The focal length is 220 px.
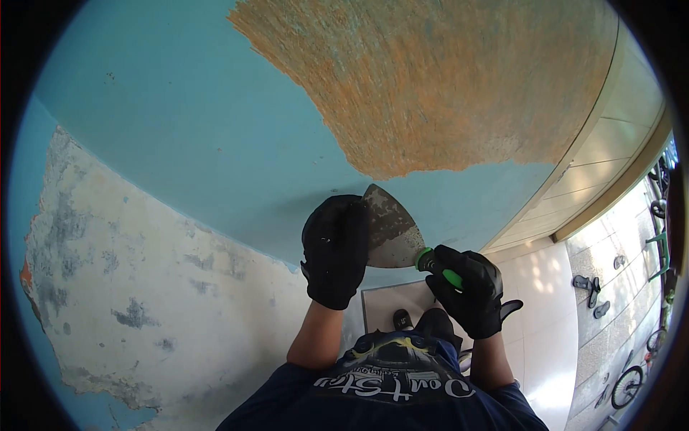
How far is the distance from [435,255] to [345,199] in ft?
0.435

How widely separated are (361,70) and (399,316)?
55.12 inches

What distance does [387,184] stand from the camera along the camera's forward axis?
12.08 inches

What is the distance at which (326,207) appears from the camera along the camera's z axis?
257 millimetres

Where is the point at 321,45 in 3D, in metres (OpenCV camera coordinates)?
(-0.016, -0.113, 0.111)

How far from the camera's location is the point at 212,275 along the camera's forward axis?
31.5 centimetres

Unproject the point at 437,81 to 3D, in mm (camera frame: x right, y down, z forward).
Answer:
(72, -108, 139)

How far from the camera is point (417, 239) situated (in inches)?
10.39

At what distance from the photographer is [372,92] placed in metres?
0.151

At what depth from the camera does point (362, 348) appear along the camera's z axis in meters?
0.441

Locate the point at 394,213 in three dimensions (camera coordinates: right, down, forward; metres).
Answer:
(0.058, -0.006, 0.260)

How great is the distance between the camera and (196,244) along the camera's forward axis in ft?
0.966

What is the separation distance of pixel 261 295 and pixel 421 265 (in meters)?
0.343

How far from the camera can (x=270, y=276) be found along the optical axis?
1.588 ft

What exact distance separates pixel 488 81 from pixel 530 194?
0.329 metres

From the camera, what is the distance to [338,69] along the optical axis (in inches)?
5.12

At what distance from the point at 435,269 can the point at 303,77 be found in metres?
0.256
